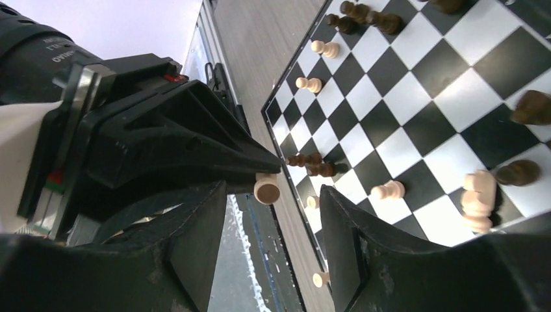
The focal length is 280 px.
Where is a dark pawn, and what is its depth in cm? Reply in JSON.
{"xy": [531, 113], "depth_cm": 13.6}
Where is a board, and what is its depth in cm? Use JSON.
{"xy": [404, 120], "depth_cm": 22.8}
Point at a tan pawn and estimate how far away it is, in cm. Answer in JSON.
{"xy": [327, 49], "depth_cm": 28.6}
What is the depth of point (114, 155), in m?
0.096
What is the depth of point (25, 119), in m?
0.093
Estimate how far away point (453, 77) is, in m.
0.196
